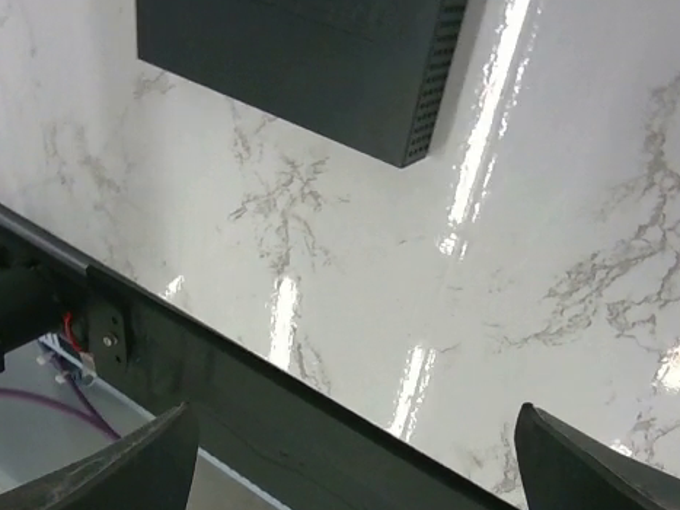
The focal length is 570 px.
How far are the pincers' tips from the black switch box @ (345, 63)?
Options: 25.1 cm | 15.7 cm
15.7 cm
